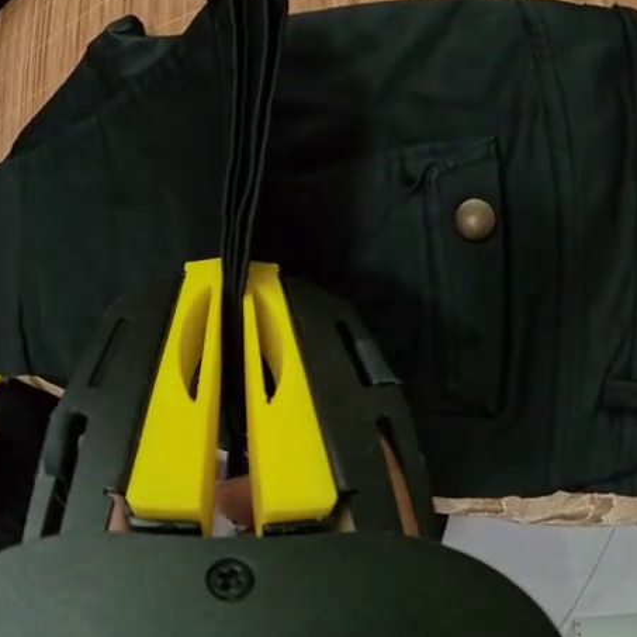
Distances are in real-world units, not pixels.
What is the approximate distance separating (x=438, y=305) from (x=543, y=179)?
83mm

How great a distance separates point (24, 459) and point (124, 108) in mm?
537

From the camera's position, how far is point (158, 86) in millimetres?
224

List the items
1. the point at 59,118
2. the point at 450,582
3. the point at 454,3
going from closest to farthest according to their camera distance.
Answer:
the point at 450,582 < the point at 454,3 < the point at 59,118

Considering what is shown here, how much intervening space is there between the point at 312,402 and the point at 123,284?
0.242 m

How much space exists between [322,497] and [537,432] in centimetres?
17.6

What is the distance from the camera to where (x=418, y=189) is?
0.197 meters

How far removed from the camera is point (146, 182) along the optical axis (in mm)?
239

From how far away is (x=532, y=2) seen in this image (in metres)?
0.145

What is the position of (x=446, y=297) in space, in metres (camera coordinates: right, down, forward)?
(0.067, -0.010, 0.200)

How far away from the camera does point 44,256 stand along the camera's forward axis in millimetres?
305

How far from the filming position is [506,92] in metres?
0.167

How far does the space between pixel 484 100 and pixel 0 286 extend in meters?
0.477

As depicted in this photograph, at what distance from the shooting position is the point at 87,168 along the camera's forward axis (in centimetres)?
26.3

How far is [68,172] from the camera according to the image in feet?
0.897

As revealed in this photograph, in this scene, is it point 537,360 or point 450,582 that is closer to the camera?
point 450,582

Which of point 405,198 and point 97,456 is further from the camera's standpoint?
point 405,198

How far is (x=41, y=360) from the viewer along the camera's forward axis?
0.331 metres

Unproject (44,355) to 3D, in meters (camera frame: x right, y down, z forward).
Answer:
(-0.272, 0.043, 0.328)

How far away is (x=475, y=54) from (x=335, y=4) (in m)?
0.105

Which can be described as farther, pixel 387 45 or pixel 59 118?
pixel 59 118

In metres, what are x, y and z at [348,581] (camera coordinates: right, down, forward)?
(0.006, 0.037, 0.049)

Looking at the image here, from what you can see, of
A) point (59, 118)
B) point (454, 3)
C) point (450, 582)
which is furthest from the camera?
point (59, 118)
